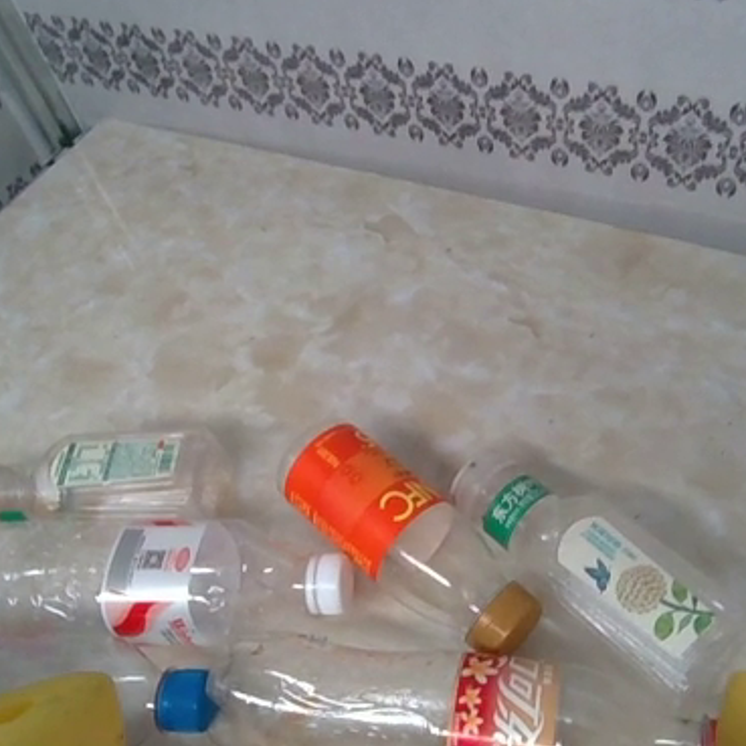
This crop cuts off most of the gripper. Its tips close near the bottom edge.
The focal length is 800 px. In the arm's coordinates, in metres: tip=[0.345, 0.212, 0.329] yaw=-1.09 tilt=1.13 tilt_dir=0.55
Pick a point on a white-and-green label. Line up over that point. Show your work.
White-and-green label: at (597, 552)
Going straight down, the gripper lands: below the image
Gap right in the image ≈ 0.047 m
Gap up in the image ≈ 0.153 m
Image right, in the arm's axes = (cos(yaw), sin(yaw)) = (cos(-1.09), sin(-1.09)) = (0.462, -0.887)
Image up, in the arm's axes = (-sin(yaw), cos(yaw)) = (0.887, 0.462)
Move = gap right × image right + gap up × image up = 0.047 × (0.462, -0.887) + 0.153 × (0.887, 0.462) = (0.157, 0.029) m
Target = tip + move = (0.345, 0.212) + (0.157, 0.029) = (0.502, 0.241) m
Distance to move = √(0.157² + 0.029²) = 0.160 m
Lined up to begin with (within 0.02 m)? 0.160 ≥ 0.02, so no
